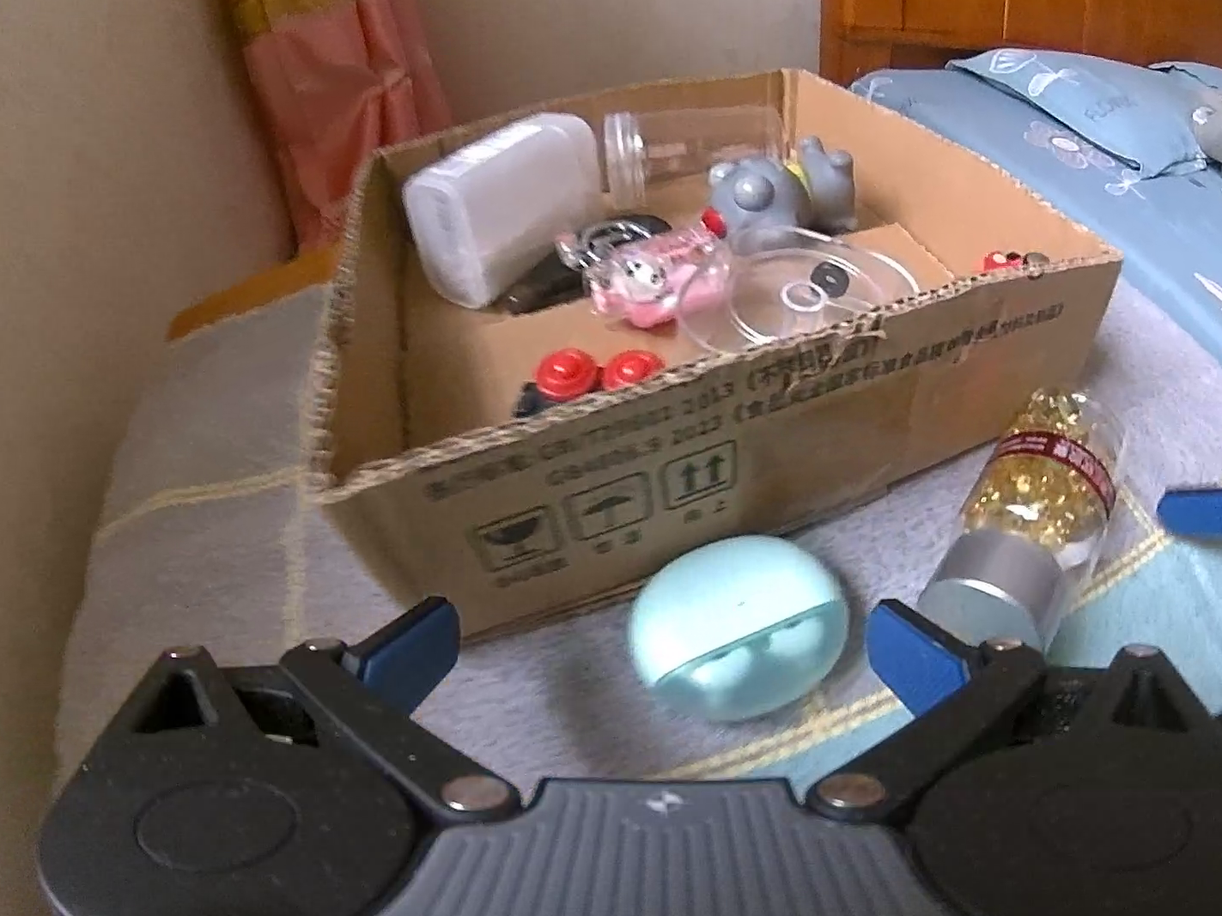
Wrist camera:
> To put the grey figurine at the mint-green oval case at x=739, y=627, which way in the frame must it move? Pick up or down.
1) down
2) up
1
> Which way, closer to the camera or farther from it, must the white container at x=499, y=207 be carried to arrive at the mint-green oval case at x=739, y=627?
1) closer
2) farther
1
> In the frame, is the grey figurine to the right or to the left of the white container at x=499, y=207?
1) right
2) left
1
> From the viewpoint of the camera, is the white container at x=499, y=207 to the right or left of the mint-green oval case at x=739, y=627?
1) right
2) left
2
> From the camera's view, to reach the cardboard box at x=842, y=426, which way must the white container at x=499, y=207 travel horizontally?
1) left
2) right
2
> Is the mint-green oval case at x=739, y=627 narrow enough to grasp if the fingers open to 1 inch?
1) No
2) Yes
1
